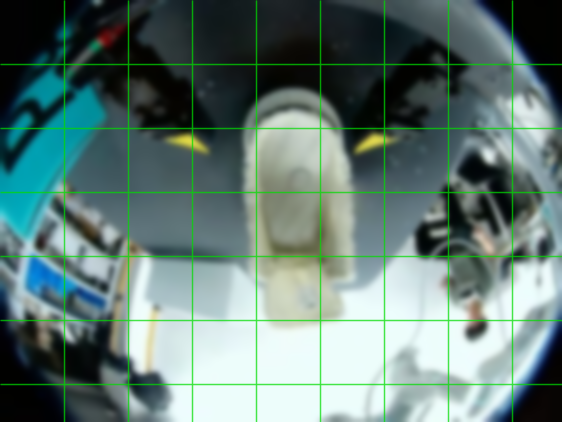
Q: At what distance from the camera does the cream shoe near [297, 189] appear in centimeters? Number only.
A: 19.2
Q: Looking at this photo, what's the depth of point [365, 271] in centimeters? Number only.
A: 45.8
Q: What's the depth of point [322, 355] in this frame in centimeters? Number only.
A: 115.4
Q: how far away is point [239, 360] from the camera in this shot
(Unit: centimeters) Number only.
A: 119.5
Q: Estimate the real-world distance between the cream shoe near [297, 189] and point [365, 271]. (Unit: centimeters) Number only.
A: 39.1
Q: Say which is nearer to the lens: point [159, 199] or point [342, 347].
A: point [159, 199]
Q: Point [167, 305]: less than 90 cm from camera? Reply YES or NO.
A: YES
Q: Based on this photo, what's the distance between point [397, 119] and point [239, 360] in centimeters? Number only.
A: 177.6
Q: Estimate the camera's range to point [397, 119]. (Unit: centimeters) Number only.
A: 6.0
